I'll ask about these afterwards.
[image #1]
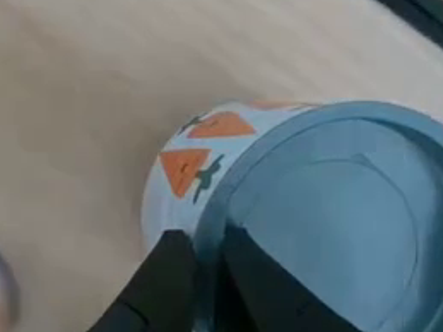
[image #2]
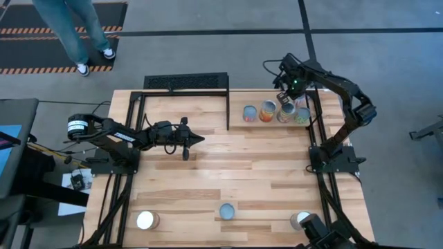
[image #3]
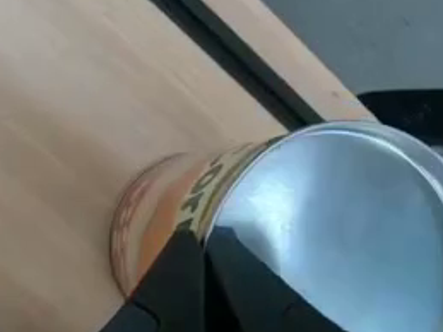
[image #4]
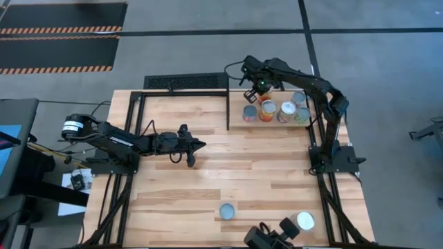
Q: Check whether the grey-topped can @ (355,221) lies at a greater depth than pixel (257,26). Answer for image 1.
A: No.
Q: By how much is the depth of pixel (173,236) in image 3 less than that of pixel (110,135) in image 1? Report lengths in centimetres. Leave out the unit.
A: 6.7
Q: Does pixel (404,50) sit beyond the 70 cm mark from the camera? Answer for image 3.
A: Yes.
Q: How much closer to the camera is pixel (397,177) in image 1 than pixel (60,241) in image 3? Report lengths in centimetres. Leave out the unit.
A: 6.1
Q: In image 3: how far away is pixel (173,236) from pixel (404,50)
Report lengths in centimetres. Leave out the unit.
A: 95.6
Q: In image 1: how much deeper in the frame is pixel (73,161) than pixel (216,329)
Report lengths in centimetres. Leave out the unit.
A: 8.0
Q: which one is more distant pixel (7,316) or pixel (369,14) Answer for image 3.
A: pixel (369,14)
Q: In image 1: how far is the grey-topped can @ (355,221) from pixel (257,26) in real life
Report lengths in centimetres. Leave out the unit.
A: 7.7
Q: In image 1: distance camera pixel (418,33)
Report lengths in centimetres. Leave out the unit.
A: 20.1
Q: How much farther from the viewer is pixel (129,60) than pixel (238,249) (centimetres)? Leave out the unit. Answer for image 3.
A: 9.3
